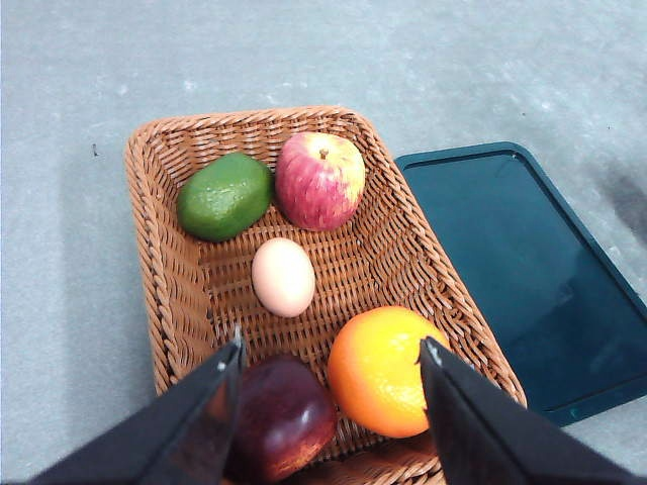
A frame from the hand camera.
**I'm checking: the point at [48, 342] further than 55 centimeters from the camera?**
No.

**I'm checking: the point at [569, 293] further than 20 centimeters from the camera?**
Yes.

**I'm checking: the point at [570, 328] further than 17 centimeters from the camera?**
Yes.

